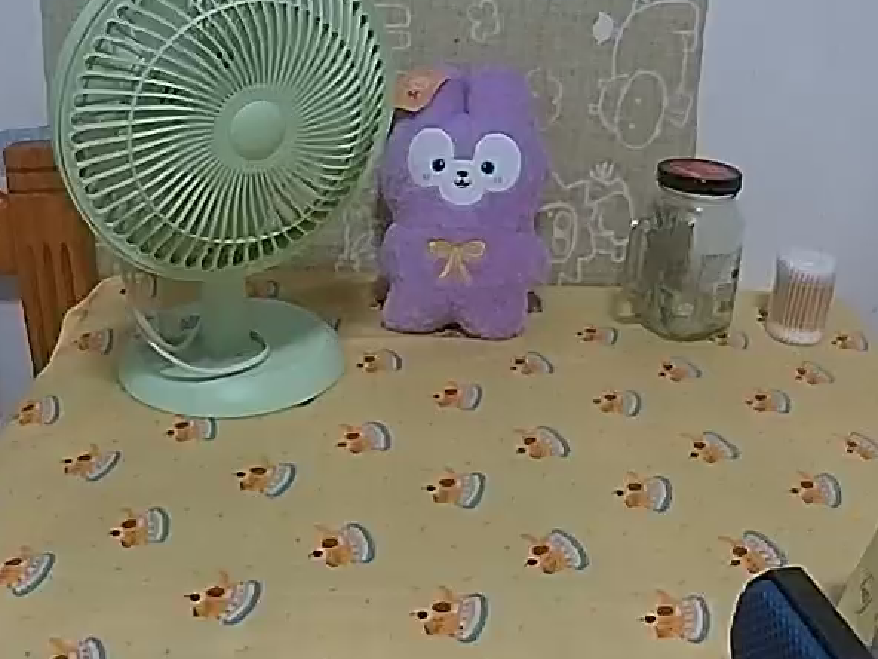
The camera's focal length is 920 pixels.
Input: Numbering the items starting from the image's left edge, which gets number 1, the purple plush bunny or the green desk fan?
Output: The green desk fan.
Input: If I drag the purple plush bunny straight away from the green desk fan, which way does it move in the image, left or right?
Output: Right.
